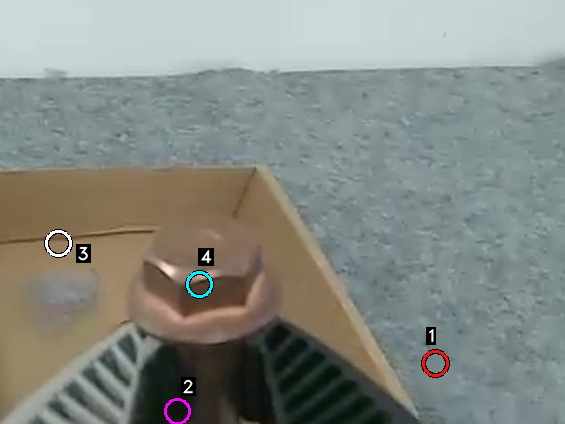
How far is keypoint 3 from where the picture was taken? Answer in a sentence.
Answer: The camera is 0.344 meters from keypoint 3.
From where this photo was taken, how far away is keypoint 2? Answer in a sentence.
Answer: I'd say 0.106 meters.
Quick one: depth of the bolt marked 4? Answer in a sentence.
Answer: The bolt marked 4 sits about 0.094 meters away.
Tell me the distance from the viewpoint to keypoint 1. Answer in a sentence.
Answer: It's roughly 0.349 meters from the lens.
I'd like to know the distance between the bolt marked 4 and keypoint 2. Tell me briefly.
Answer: 0.023 meters
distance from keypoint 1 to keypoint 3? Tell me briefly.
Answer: About 0.179 meters, straight-line.
